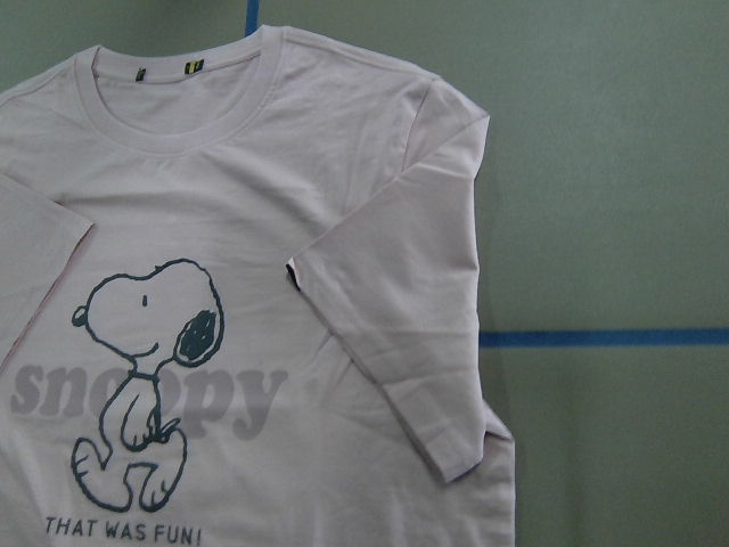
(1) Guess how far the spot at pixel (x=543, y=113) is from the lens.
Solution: 360 mm
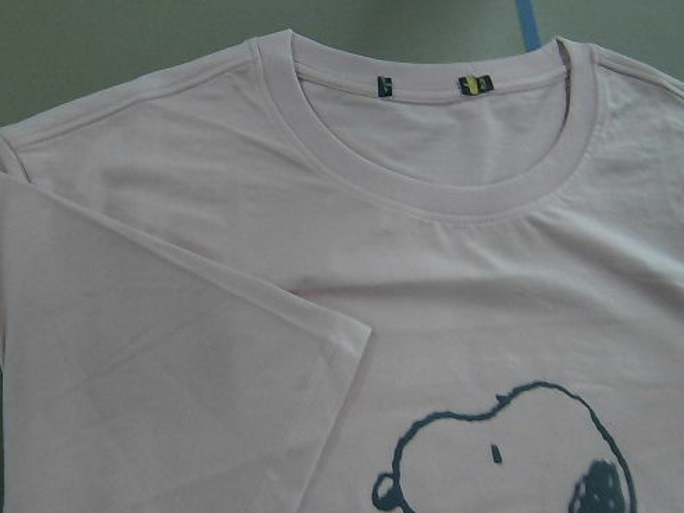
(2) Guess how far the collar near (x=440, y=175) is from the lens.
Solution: 338 mm
